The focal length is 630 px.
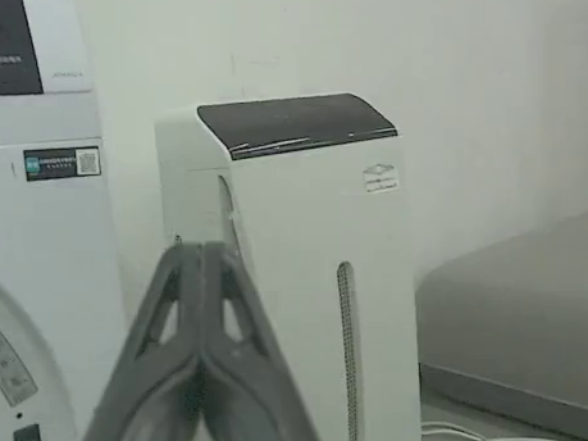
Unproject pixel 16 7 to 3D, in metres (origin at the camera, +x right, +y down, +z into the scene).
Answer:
(-0.222, -0.171, 0.475)

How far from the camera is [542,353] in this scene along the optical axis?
1244 mm

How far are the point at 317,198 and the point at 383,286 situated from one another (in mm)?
207

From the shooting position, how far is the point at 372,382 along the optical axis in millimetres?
1013

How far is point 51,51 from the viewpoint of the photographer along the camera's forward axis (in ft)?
1.61

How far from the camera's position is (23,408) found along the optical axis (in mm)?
490

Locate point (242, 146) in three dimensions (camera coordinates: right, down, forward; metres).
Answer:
(-0.070, -0.096, 0.819)

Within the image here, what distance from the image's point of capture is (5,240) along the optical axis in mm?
455

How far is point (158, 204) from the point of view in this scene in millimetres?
1104

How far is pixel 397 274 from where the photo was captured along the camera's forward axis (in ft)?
3.37

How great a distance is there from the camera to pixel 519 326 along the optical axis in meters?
1.26

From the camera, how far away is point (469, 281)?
4.407 ft

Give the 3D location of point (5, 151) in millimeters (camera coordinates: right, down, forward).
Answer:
(-221, -53, 455)
